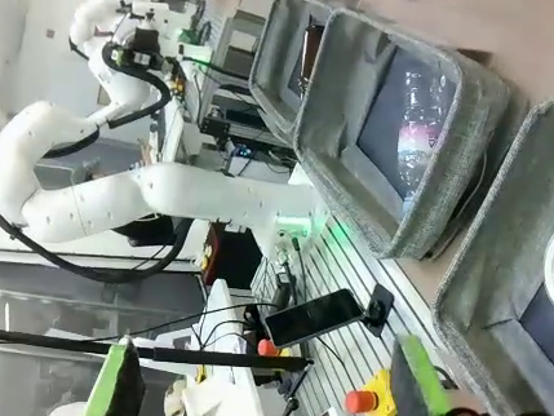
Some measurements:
A string stretched from pixel 425,21 to pixel 32,54 would measure 522.1 cm.
Seen from the camera, pixel 508,136 lies at a depth of 43.1 cm.
From where the picture was taken, pixel 447,215 is about 45.5 cm away.
As the crow flies, pixel 521,199 to pixel 508,136 is 9.9 cm.
Pixel 521,199 is at a depth of 36.0 cm.
The straight-line distance between pixel 60,70 and pixel 131,197 is 470.6 cm.
Between pixel 60,70 and pixel 131,197, the one lying at greater depth is pixel 60,70.
The distance between the lens and pixel 425,21 is 58.7 cm.
